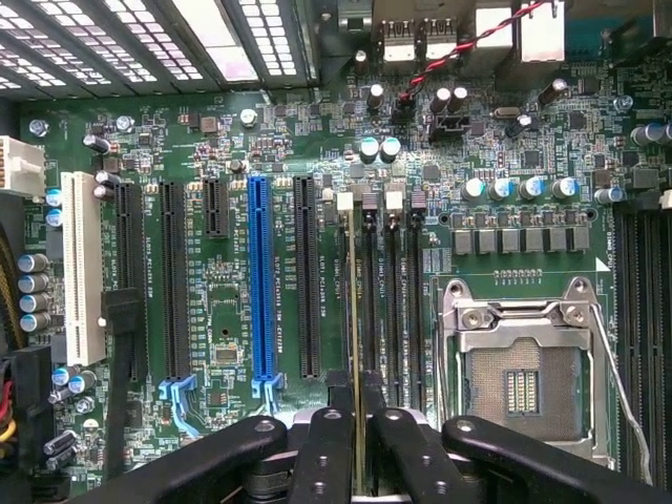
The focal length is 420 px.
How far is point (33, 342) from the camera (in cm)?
19.5
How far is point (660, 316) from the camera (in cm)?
18.5
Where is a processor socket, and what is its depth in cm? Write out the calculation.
Position in the image: (522, 382)
Opposite edges: (444, 374), (607, 371)
Size in the image = √((607 − 444)² + (374 − 371)²) = 163 px
True size ≈ 7.4 cm
Depth = focal length × true size ÷ size in the image = 420 × 7.4 ÷ 163 = 19.1 cm
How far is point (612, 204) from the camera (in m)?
0.187
